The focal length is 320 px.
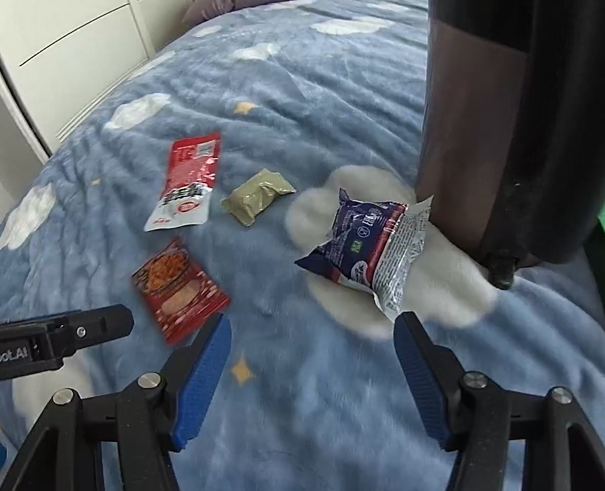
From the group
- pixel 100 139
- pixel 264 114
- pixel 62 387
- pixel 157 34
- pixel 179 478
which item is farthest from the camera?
pixel 157 34

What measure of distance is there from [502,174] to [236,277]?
0.19 metres

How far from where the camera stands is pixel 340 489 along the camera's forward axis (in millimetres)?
133

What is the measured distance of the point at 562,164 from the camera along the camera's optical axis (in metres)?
0.08

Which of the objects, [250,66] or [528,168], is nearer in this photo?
[528,168]

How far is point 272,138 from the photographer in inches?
12.50

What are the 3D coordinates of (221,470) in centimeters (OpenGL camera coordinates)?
(-5.0, -13.6, -15.1)

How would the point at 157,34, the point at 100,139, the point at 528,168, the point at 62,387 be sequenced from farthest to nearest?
the point at 157,34, the point at 100,139, the point at 62,387, the point at 528,168

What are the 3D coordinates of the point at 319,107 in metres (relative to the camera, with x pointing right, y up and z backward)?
(0.019, 0.155, -0.334)

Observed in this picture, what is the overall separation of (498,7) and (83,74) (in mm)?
1300

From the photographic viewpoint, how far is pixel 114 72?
3.261 feet

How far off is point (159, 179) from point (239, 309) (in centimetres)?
19.4

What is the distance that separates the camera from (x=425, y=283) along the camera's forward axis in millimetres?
197

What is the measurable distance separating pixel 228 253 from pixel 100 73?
1.22 metres

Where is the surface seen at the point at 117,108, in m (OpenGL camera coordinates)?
(-0.378, 0.273, -0.518)

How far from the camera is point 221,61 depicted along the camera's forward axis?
530 millimetres

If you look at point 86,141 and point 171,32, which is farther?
point 171,32

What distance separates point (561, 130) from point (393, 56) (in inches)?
17.23

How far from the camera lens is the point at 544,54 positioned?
0.08 m

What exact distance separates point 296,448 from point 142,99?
0.61 m

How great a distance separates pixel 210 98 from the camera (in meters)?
0.42

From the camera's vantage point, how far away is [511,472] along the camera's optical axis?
0.364 ft

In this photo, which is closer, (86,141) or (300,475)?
(300,475)
